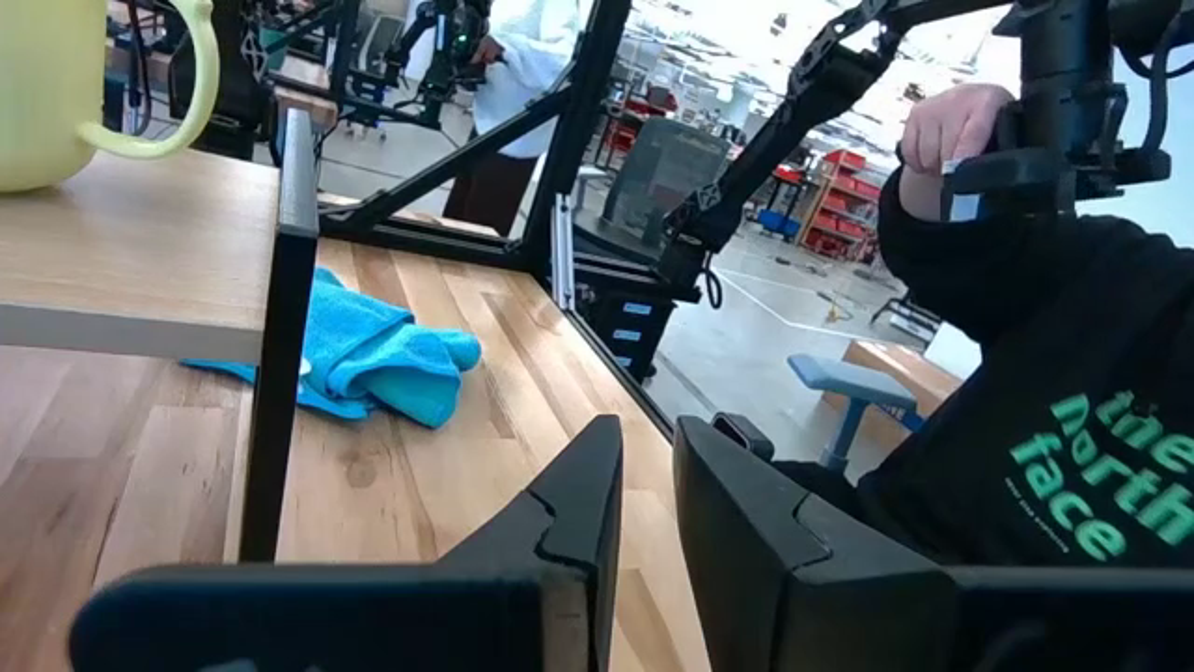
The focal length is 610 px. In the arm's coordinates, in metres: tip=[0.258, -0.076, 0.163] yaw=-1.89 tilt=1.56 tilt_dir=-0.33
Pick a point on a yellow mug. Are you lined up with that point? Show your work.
Yellow mug: pixel (56, 133)
Where the gripper would land if it went straight down: below the image
Gap right in the image ≈ -0.186 m
Gap up in the image ≈ 0.101 m
Image right, in the arm's axes = (cos(yaw), sin(yaw)) = (cos(-1.89), sin(-1.89)) = (-0.314, -0.949)
Image up, in the arm's axes = (-sin(yaw), cos(yaw)) = (0.949, -0.314)
Move = gap right * image right + gap up * image up = -0.186 * (-0.314, -0.949) + 0.101 * (0.949, -0.314) = (0.154, 0.145) m
Goal = tip + move = (0.258, -0.076) + (0.154, 0.145) = (0.412, 0.069) m
Length of the move = sqrt(0.154^2 + 0.145^2) = 0.212 m
Lined up (within 0.02 m)? 0.212 >= 0.02, so no
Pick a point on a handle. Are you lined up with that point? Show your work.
Handle: pixel (125, 146)
Where the gripper would land if it went straight down: below the image
Gap right in the image ≈ -0.175 m
Gap up in the image ≈ 0.114 m
Image right, in the arm's axes = (cos(yaw), sin(yaw)) = (cos(-1.89), sin(-1.89)) = (-0.314, -0.949)
Image up, in the arm's axes = (-sin(yaw), cos(yaw)) = (0.949, -0.314)
Move = gap right * image right + gap up * image up = -0.175 * (-0.314, -0.949) + 0.114 * (0.949, -0.314) = (0.163, 0.130) m
Goal = tip + move = (0.258, -0.076) + (0.163, 0.130) = (0.421, 0.054) m
Length of the move = sqrt(0.163^2 + 0.130^2) = 0.208 m
Lined up (within 0.02 m)? 0.208 >= 0.02, so no
